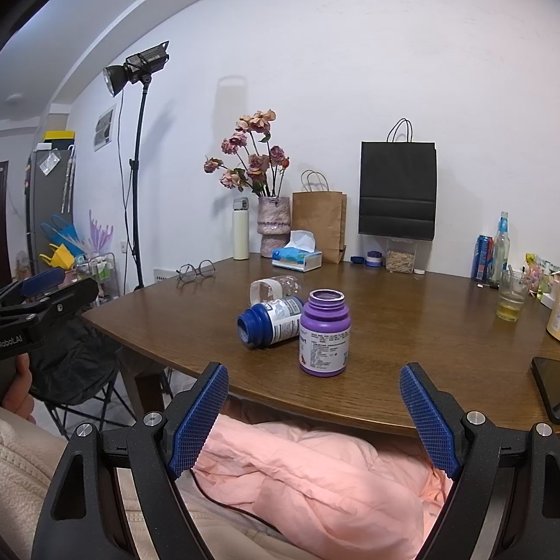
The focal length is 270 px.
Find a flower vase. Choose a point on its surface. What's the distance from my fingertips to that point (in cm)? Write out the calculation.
Where the fingertips would meet: at (316, 364), depth: about 12.9 cm
Flower vase: at (274, 226), depth: about 98.3 cm
Forward = object depth - fingertip depth = 98.3 - 12.9 = 85.4 cm
Right of the fingertips: about -15.3 cm
Down from the fingertips: about -28.6 cm
Distance = sqrt(forward^2 + right^2 + down^2) = sqrt(85.4^2 + (-15.3)^2 + (-28.6)^2) = 91.4 cm
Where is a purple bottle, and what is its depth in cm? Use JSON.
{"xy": [324, 323], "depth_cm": 30.6}
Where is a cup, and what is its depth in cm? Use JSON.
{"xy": [513, 288], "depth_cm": 48.5}
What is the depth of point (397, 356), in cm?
37.5
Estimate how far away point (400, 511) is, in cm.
17.0
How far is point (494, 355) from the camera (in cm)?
36.4
